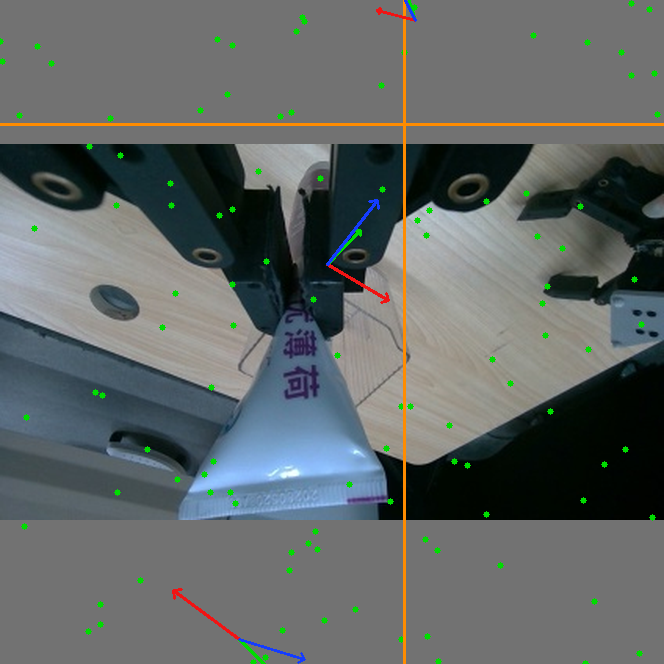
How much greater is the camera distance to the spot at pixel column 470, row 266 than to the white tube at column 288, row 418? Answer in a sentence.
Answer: The offset in depth of the spot at pixel column 470, row 266 relative to the white tube at column 288, row 418 is 10.3 inches.
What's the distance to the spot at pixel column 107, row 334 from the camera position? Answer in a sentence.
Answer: The camera sees the spot at pixel column 107, row 334 at a depth of 15.7 inches.
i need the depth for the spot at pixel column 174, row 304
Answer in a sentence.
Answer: The distance from the camera to the spot at pixel column 174, row 304 comes out to 14.5 inches.
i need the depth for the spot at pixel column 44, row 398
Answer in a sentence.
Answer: Measured from the camera, the spot at pixel column 44, row 398 is 57.7 inches away.
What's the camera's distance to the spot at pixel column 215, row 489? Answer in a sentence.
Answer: The distance between the lens and the spot at pixel column 215, row 489 is 2.9 inches.
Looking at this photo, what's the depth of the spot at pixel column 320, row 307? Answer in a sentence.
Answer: The camera sees the spot at pixel column 320, row 307 at a depth of 3.4 inches.
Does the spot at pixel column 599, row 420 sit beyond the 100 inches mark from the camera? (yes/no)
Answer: No
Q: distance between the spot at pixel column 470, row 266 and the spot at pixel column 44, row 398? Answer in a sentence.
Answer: The spot at pixel column 44, row 398 lies at a distance from the spot at pixel column 470, row 266 of about 71.8 inches.
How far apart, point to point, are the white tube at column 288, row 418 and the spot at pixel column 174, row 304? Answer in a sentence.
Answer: In the real scene, the white tube at column 288, row 418 and the spot at pixel column 174, row 304 are separated by 13.3 inches, point to point.
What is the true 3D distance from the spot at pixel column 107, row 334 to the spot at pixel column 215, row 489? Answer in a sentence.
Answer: The vector from the spot at pixel column 107, row 334 to the spot at pixel column 215, row 489 has a length of 16.1 inches.
